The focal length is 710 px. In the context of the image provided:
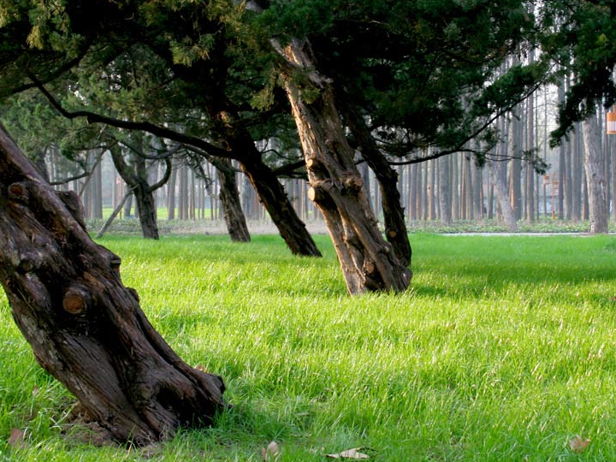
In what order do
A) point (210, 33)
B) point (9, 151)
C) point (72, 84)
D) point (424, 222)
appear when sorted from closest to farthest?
point (9, 151) < point (210, 33) < point (72, 84) < point (424, 222)

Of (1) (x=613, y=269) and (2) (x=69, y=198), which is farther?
(1) (x=613, y=269)

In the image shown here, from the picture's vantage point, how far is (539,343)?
4685mm

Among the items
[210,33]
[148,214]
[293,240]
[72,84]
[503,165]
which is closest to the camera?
[210,33]

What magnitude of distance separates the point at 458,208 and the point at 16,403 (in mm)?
52901

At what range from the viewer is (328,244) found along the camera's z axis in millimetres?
19116

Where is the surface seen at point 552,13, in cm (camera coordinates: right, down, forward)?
(276, -247, 791)

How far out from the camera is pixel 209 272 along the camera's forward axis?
26.6 ft

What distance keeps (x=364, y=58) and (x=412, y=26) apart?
255 centimetres

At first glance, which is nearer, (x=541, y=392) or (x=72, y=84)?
(x=541, y=392)

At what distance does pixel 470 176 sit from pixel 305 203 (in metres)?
12.3

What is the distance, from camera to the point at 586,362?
4.27 meters

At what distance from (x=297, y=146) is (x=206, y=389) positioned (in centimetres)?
1039

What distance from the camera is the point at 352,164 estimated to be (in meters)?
7.66

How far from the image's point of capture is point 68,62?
9853 millimetres

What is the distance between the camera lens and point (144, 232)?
20.1 metres

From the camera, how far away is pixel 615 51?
6.59 m

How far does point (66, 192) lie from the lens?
3.09 m

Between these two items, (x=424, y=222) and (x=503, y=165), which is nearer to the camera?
(x=503, y=165)

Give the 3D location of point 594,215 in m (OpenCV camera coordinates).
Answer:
(10.39, -0.57, 25.43)

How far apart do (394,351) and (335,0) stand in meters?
3.68

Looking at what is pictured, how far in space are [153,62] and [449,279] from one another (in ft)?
22.9

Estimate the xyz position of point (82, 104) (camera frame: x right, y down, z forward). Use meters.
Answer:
(-4.66, -2.62, 14.98)
